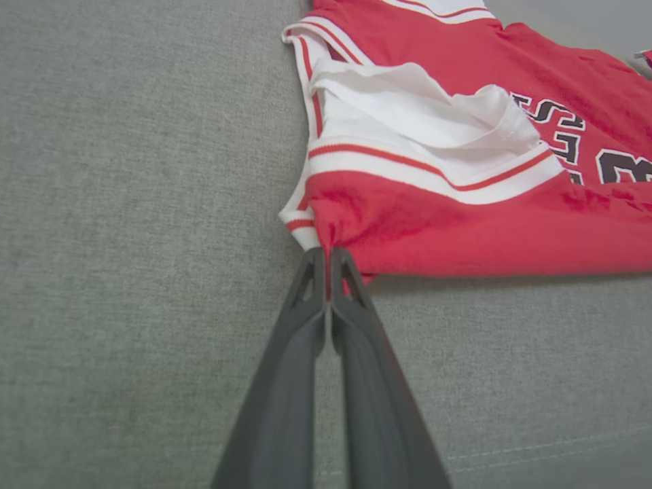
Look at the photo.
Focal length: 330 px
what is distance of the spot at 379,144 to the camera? The photo places the spot at 379,144 at a depth of 13.0 cm.
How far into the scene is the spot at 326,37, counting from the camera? From the lens, the spot at 326,37 is about 19.3 cm away.
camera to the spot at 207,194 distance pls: Along the camera's viewing axis, the spot at 207,194 is 14.9 cm out.
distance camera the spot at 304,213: The camera depth at the spot at 304,213 is 12.6 cm.
